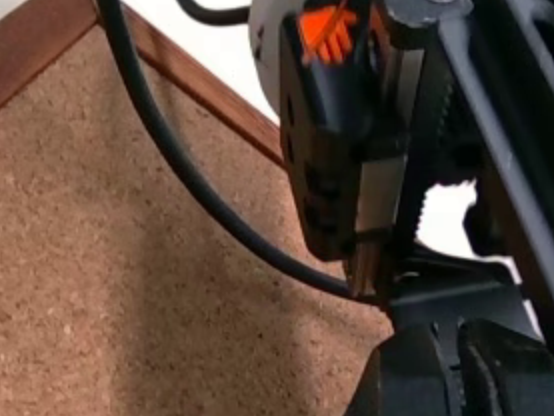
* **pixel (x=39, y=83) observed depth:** 9 inches
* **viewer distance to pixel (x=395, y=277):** 7 inches
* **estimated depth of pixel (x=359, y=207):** 6 inches
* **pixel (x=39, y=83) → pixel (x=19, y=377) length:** 4 inches
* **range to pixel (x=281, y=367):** 9 inches
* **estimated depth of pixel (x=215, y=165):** 10 inches
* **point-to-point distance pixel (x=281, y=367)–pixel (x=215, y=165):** 3 inches
